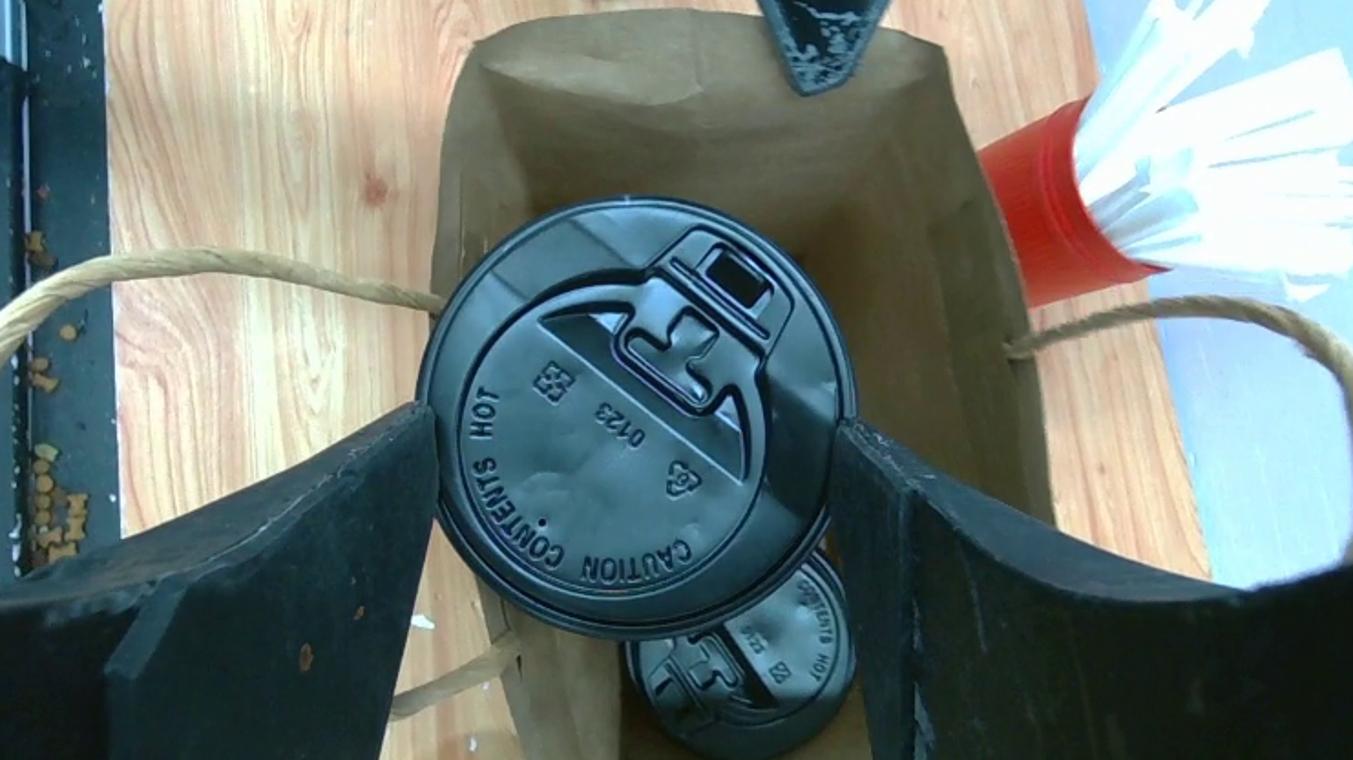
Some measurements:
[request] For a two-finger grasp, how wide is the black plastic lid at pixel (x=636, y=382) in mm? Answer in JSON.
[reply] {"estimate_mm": 78}
